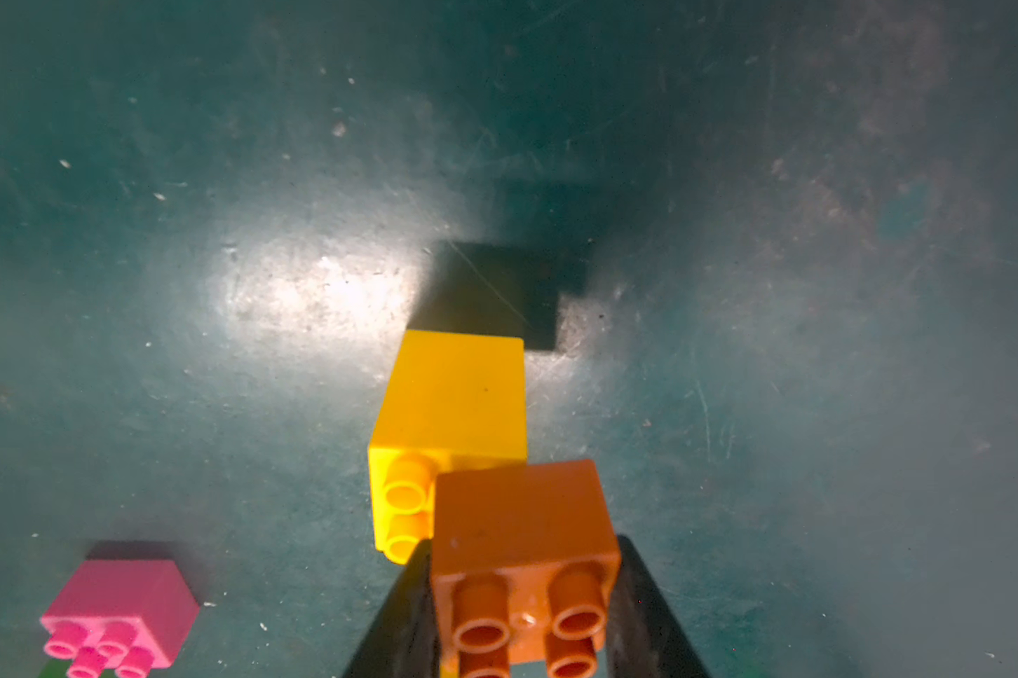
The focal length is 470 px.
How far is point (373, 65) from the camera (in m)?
0.096
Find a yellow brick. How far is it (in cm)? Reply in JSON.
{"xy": [451, 417], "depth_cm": 10.1}
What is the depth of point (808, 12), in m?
0.092
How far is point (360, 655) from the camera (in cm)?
7.2
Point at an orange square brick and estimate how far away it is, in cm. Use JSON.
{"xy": [526, 557], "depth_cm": 7.2}
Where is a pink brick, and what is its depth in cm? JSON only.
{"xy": [119, 618], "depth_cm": 15.5}
